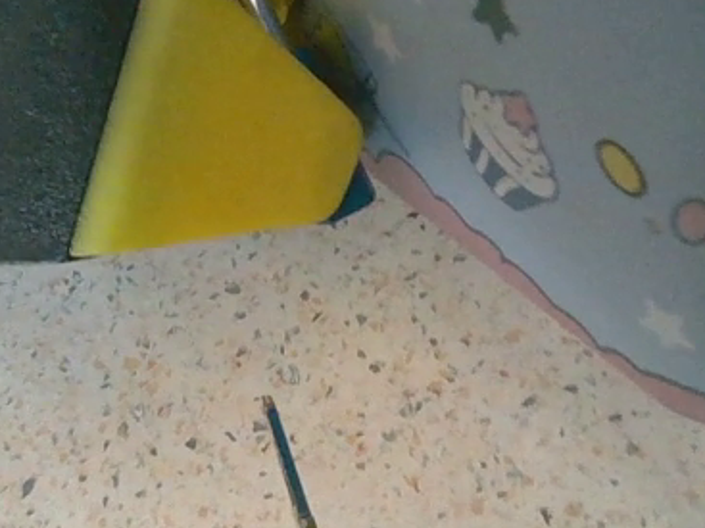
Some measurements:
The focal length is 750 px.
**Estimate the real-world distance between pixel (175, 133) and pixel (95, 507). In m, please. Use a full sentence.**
The straight-line distance between pixel (175, 133) and pixel (95, 507) is 0.123 meters.

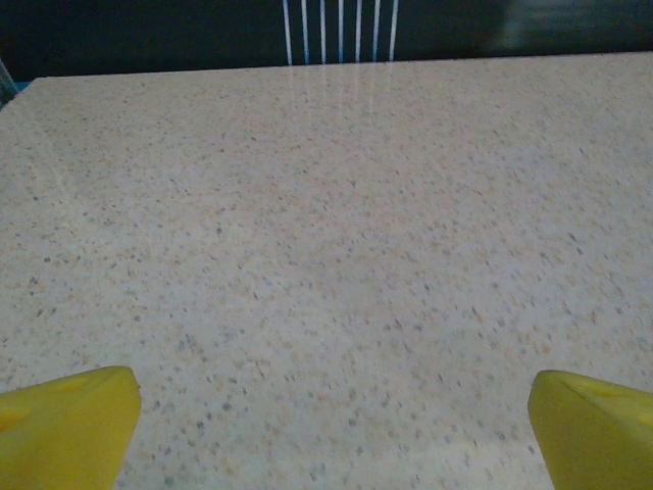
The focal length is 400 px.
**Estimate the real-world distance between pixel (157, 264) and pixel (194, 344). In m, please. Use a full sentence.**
The straight-line distance between pixel (157, 264) and pixel (194, 344) is 0.062 meters.

